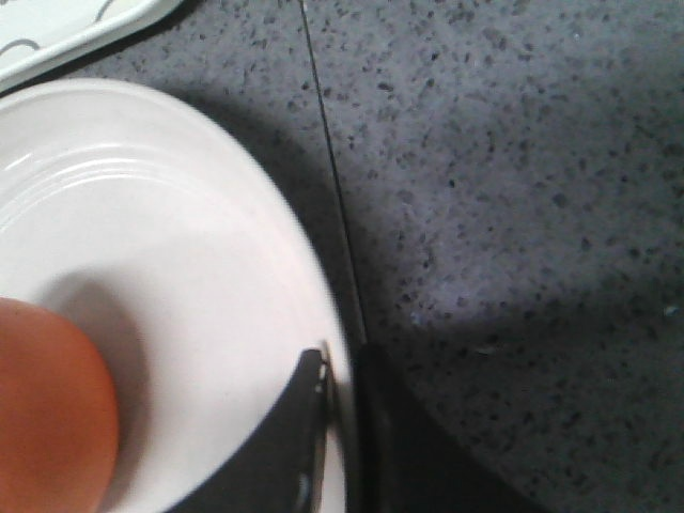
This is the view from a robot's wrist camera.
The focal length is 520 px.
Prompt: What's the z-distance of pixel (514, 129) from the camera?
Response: Close to 128 millimeters.

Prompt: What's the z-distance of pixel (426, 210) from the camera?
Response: Close to 133 millimeters.

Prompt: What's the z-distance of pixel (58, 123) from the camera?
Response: Close to 161 millimeters.

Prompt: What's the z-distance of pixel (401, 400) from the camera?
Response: Close to 89 millimeters.

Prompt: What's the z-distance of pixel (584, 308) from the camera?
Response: Close to 116 millimeters.

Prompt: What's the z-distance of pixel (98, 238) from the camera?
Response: Close to 163 millimeters.

